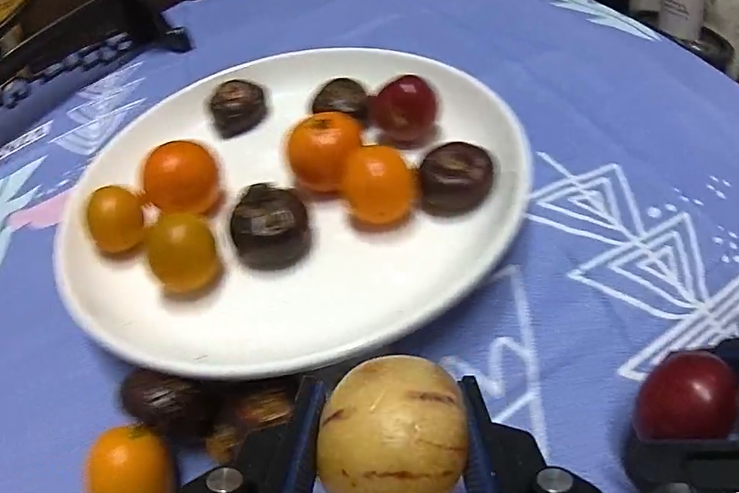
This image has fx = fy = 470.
Input: From the camera's view, would pushing the dark brown fruit at 455,172 on its left side make it slide toward the chestnut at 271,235?
Output: no
Input: Reading the scene left to right like a line of text, which comes first, the dark brown fruit at 455,172 or the chestnut?
Output: the chestnut
